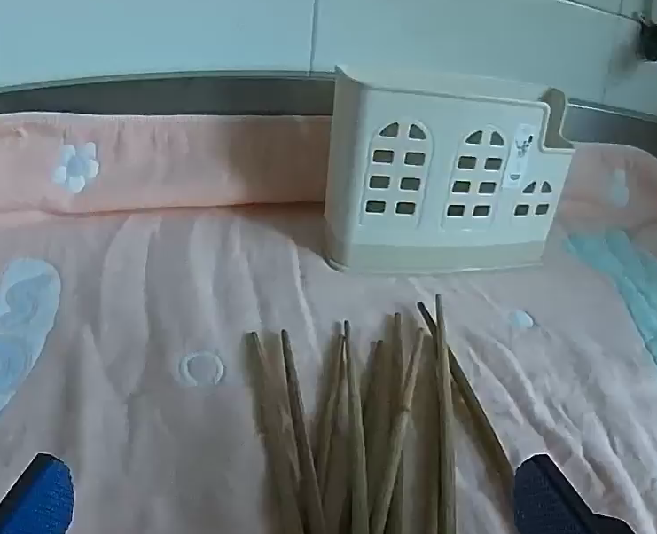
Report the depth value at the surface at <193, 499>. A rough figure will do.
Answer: About 23 cm from the camera.
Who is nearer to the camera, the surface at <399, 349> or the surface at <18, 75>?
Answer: The surface at <399, 349> is nearer the lens.
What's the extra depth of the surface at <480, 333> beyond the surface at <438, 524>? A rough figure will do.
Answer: Roughly 13 cm.
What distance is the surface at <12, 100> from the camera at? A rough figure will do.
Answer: Its depth is about 41 cm.
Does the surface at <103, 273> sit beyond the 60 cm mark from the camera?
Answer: No.
